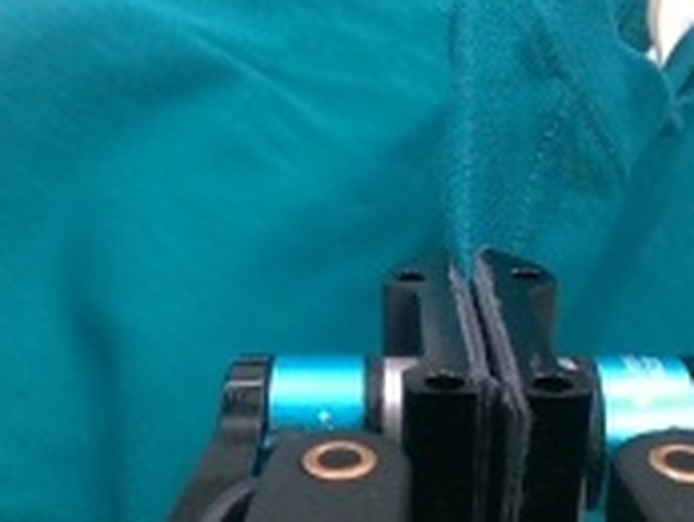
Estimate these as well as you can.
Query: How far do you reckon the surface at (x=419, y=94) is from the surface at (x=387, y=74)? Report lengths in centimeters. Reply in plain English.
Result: Straight-line distance, the surface at (x=419, y=94) to the surface at (x=387, y=74): 1.0 cm.
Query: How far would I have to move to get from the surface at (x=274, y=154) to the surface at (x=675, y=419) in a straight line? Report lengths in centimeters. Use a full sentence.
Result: The straight-line distance between the surface at (x=274, y=154) and the surface at (x=675, y=419) is 12.7 cm.
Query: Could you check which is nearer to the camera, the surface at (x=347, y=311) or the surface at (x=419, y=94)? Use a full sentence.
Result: Looking at the surface at (x=347, y=311) and the surface at (x=419, y=94), the camera sits closer to the surface at (x=347, y=311).
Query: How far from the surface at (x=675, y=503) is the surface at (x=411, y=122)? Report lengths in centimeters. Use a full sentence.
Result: The distance separating the surface at (x=411, y=122) and the surface at (x=675, y=503) is roughly 15.9 cm.
